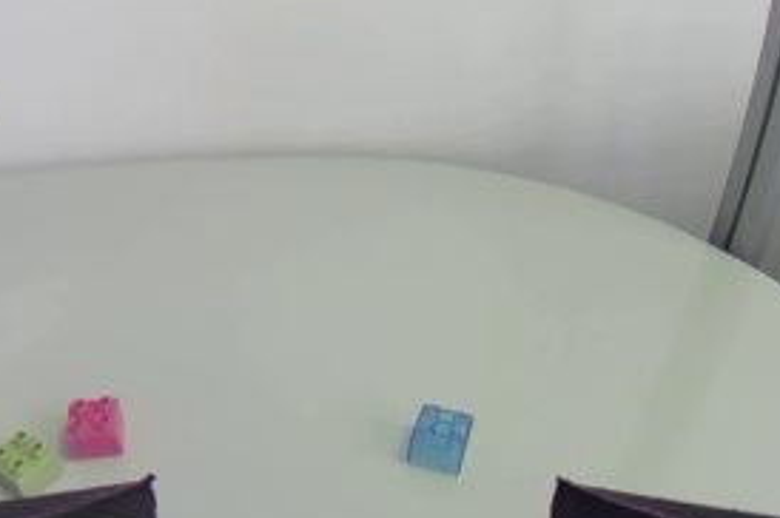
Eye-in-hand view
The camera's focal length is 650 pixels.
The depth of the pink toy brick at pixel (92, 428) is 34.9 cm.
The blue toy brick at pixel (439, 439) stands 2.0 cm high.
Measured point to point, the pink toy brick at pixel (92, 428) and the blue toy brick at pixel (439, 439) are 20.0 cm apart.
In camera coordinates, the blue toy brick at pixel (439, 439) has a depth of 36.1 cm.
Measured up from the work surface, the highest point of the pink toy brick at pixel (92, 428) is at 2.2 cm.
